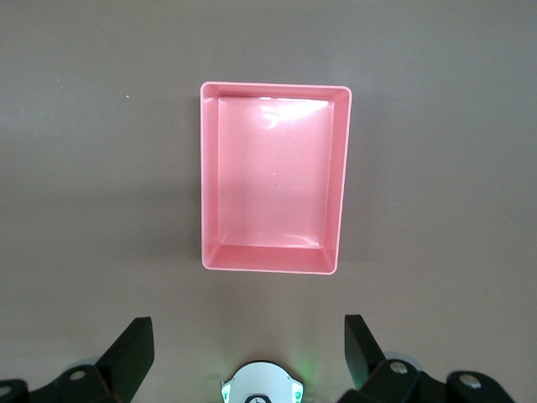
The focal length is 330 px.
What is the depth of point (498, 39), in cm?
57.0
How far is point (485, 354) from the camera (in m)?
0.715
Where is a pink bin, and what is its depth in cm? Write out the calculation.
Position in the image: (274, 138)
Edges: (202, 175), (343, 180)
Apparent span = √((343 - 202)² + (180 - 175)²) = 141 px
Real span ≈ 24.4 cm
Depth = focal length × real span / apparent span = 330 × 24.4 / 141 = 57.1 cm
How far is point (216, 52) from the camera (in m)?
0.590
